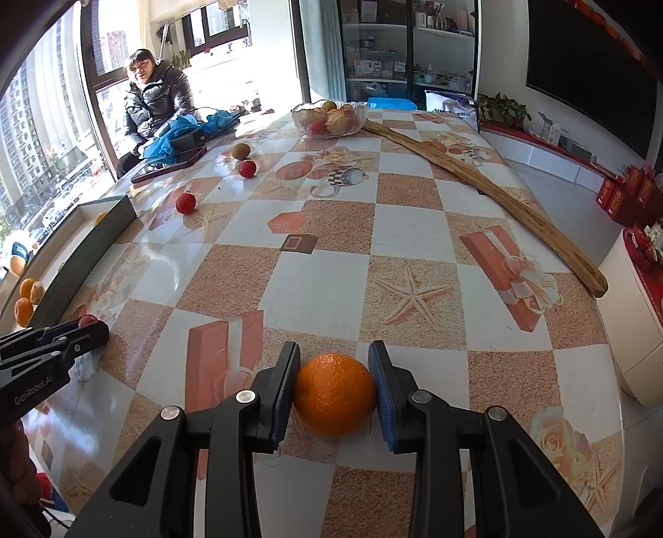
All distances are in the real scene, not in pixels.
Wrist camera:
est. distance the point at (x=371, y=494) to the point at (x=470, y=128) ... 55.5 centimetres
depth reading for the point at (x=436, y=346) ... 12.7 centimetres
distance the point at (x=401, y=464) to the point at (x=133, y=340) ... 18.2 centimetres
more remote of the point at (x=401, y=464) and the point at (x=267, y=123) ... the point at (x=267, y=123)
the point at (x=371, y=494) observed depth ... 8.2 centimetres
